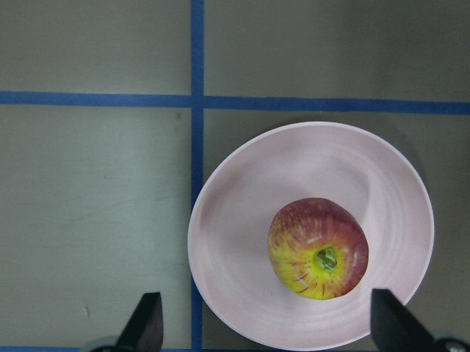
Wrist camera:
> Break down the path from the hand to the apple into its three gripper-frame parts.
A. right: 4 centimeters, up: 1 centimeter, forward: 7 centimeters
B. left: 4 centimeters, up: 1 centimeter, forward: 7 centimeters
A. right: 4 centimeters, up: 1 centimeter, forward: 7 centimeters
